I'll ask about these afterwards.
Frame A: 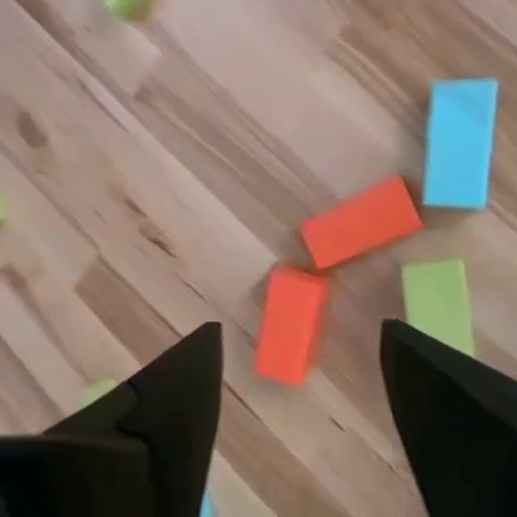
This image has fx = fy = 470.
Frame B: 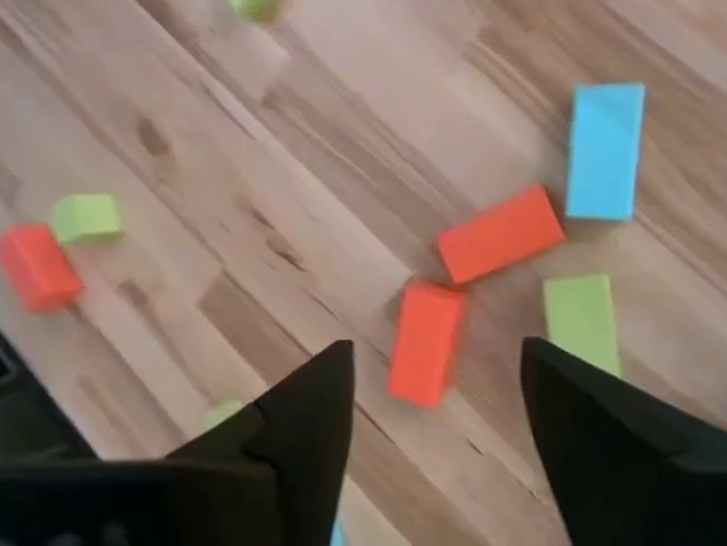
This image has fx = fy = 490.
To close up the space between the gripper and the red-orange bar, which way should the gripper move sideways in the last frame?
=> Right
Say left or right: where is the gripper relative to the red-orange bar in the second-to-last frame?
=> Left
